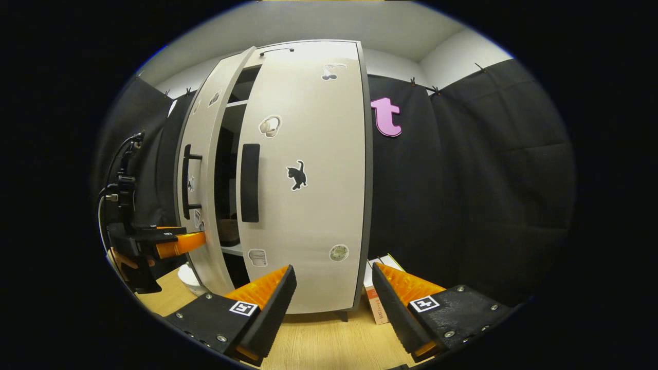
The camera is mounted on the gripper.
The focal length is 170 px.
Straight-line distance, the surface at (452, 134) to the surface at (294, 179)? Roughly is fine.

1.08 m

Depth-wise, the surface at (452, 134) or the surface at (298, 84): which comes first?

the surface at (298, 84)

Work out how far the surface at (294, 179) is from the camera's viewpoint. Roughly is fine.

0.32 m

Let me know the depth of the surface at (398, 170). Roughly is fine.

0.86 m

Depth of the surface at (362, 277) from the viewer? Roughly is fine.

0.37 m

For this image, determine the depth of the surface at (287, 73). Roughly is fine.

0.31 m

